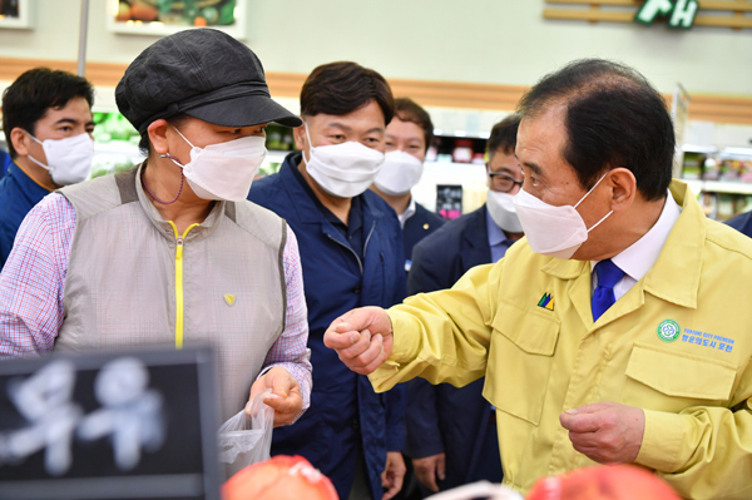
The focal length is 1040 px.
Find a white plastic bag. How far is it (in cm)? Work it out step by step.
Pixel: (247, 436)
Endpoints: (226, 478), (271, 390)
Size in the image = √((271 - 226)² + (478 - 390)²) = 99 px
Real size ≈ 12.5 cm
Depth = focal length × real size / size in the image = 1040 × 12.5 / 99 = 131.3 cm
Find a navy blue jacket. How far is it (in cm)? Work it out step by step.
Pixel: (446, 401)
Endpoints: (449, 223), (454, 486)
Size in the image = √((454 - 449)² + (486 - 223)²) = 263 px
Real size ≈ 50.5 cm
Depth = focal length × real size / size in the image = 1040 × 50.5 / 263 = 199.7 cm
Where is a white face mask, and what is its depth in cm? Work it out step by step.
Pixel: (553, 224)
Endpoints: (517, 212), (587, 234)
Size in the image = √((587 - 517)² + (234 - 212)²) = 73 px
Real size ≈ 10.0 cm
Depth = focal length × real size / size in the image = 1040 × 10.0 / 73 = 142.5 cm
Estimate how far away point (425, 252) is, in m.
2.045
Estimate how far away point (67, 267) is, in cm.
132.1
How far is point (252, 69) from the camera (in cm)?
140.1
